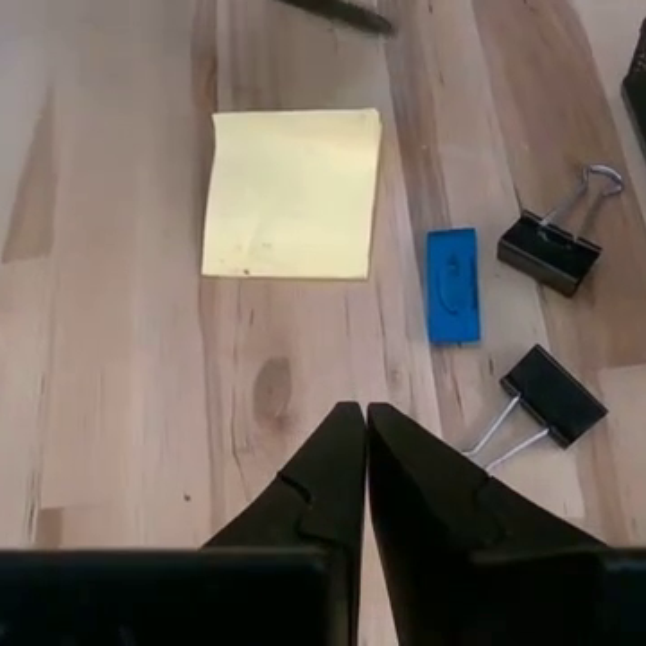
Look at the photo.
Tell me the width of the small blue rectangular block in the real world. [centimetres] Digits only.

2.0

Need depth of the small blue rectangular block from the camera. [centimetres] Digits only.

23.4

